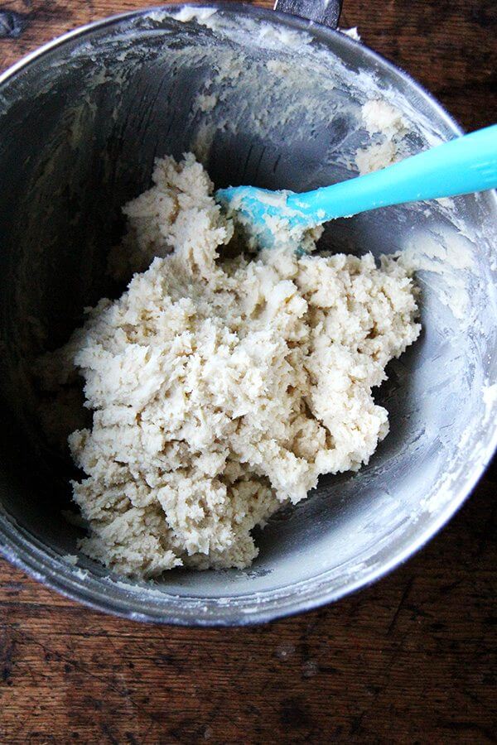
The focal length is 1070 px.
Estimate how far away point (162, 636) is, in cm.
48.0
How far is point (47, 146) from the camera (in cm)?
44.0
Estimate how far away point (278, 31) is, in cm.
41.0
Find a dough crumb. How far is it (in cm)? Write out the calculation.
Location: (223, 382)
Edges: (117, 571), (292, 253)
Size in pixels = √((292 − 117)² + (571 − 253)²) = 363 px
Physical size ≈ 15.0 cm
Depth = focal length × physical size / size in pixels = 1070 × 15.0 / 363 = 44.2 cm
